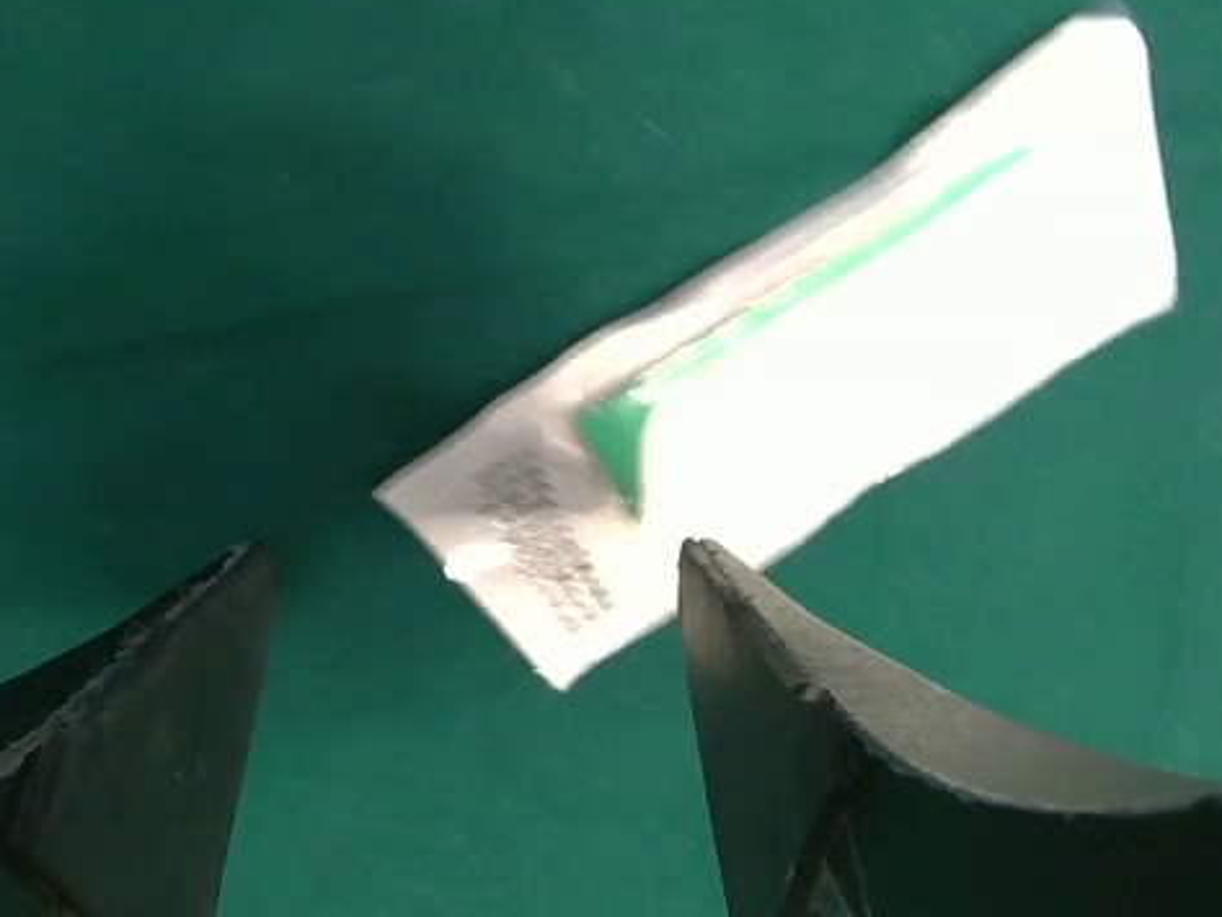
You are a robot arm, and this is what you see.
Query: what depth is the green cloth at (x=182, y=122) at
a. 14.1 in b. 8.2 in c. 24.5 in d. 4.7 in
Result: d.
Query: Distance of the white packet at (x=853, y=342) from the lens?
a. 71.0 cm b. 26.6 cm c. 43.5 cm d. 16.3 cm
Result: d.
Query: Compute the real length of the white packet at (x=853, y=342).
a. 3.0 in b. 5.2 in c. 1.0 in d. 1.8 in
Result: b.
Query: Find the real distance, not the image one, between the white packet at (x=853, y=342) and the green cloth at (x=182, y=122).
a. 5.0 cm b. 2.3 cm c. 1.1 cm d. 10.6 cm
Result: d.
